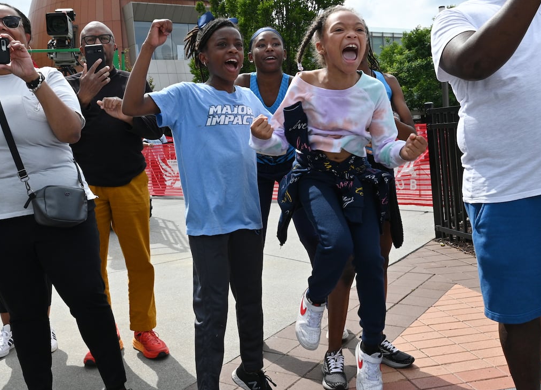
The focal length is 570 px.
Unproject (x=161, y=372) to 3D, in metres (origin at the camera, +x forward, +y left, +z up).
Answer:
(3.50, 0.65, -1.06)

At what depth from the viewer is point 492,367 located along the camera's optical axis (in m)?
3.19

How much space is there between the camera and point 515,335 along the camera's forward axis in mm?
2130

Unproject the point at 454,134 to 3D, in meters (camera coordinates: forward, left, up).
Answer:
(5.81, -1.91, 0.63)

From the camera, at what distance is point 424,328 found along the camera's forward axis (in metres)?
3.90

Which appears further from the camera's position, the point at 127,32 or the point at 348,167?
the point at 127,32

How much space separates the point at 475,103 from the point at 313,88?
3.04 ft

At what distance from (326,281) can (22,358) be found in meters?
1.52

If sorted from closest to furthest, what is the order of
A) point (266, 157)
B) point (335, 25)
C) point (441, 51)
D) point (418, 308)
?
1. point (441, 51)
2. point (335, 25)
3. point (266, 157)
4. point (418, 308)

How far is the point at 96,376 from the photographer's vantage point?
3535mm

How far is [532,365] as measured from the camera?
216cm

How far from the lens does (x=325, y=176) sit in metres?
2.78

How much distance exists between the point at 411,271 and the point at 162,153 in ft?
35.0

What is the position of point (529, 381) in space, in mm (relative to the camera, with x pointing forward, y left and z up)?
(2162, -990, -711)

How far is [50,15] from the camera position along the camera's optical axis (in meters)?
7.60

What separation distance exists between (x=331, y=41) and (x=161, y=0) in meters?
49.7

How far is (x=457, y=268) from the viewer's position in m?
5.29

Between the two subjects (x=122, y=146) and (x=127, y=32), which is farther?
(x=127, y=32)

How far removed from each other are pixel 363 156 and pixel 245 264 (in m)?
0.80

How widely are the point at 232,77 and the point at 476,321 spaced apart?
7.97 feet

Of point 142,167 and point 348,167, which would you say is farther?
point 142,167

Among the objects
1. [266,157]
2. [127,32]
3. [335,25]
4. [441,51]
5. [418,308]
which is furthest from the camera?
[127,32]

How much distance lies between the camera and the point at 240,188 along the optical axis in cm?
277
